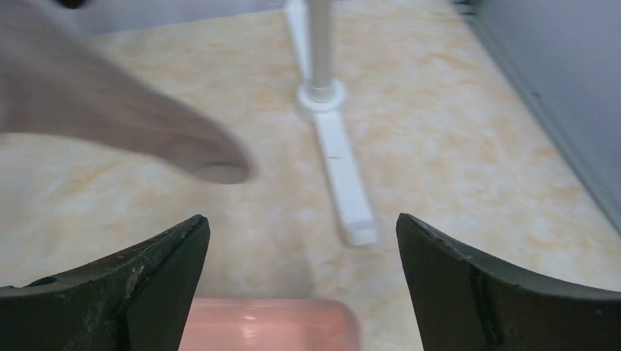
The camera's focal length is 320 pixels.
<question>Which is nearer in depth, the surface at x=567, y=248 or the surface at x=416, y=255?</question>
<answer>That's the surface at x=416, y=255.</answer>
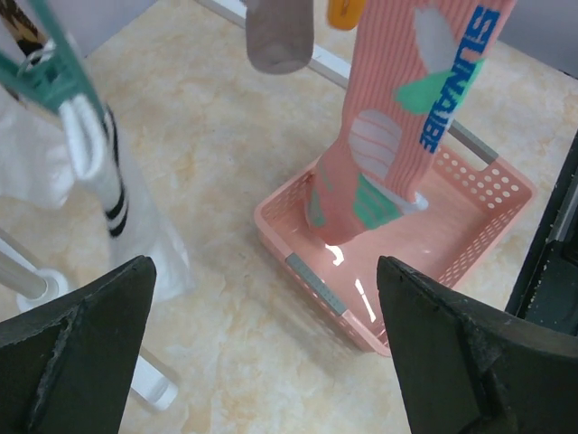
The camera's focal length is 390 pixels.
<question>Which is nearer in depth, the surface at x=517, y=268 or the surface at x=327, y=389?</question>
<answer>That's the surface at x=327, y=389.</answer>
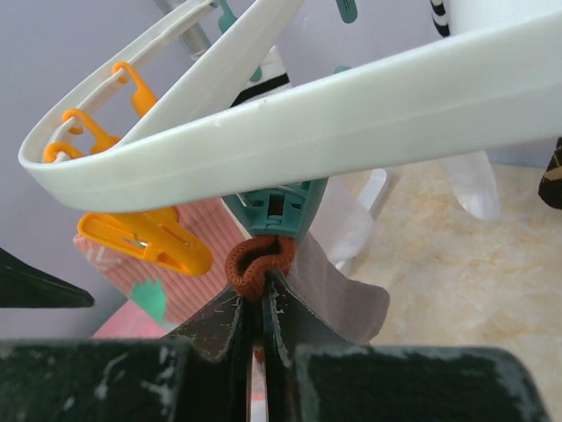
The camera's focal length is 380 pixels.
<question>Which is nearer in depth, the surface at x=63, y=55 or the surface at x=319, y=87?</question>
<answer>That's the surface at x=319, y=87.</answer>
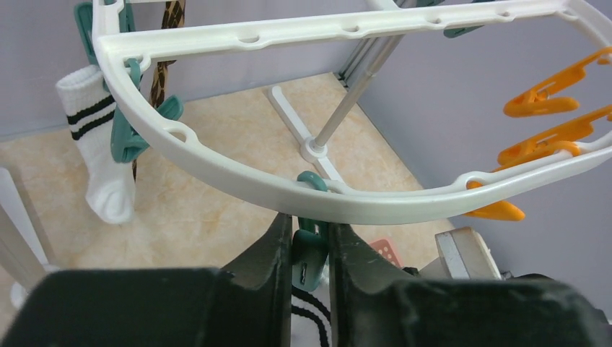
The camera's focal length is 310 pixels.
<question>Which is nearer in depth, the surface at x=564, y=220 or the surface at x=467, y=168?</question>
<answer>That's the surface at x=564, y=220.</answer>
